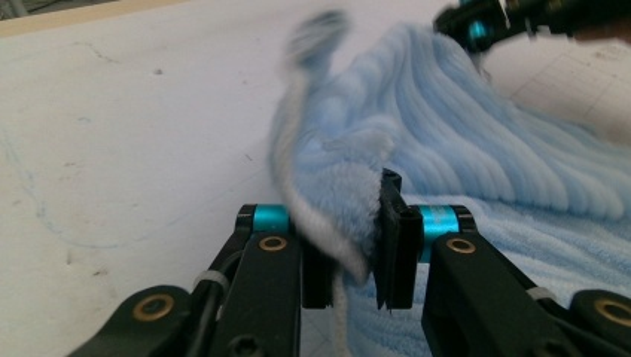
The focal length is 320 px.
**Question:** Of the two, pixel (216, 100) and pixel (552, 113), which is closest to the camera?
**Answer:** pixel (216, 100)

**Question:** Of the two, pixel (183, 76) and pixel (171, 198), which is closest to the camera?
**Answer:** pixel (171, 198)

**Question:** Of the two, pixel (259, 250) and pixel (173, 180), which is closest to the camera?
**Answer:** pixel (259, 250)

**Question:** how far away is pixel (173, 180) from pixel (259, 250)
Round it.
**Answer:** about 0.11 meters

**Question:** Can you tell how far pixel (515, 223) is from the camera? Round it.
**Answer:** about 0.16 meters

